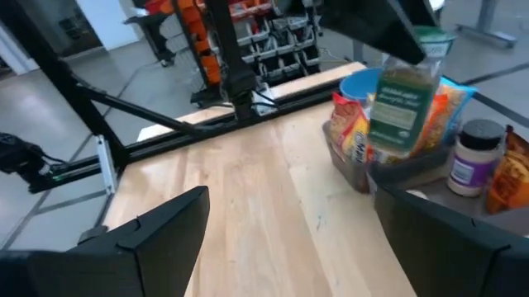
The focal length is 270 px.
Which of the green label and the white bottle is at the greater distance from the camera? Tell me briefly.
The white bottle is farther.
How long is the white bottle physically? Tell me briefly.
About 11.8 centimeters, I think.
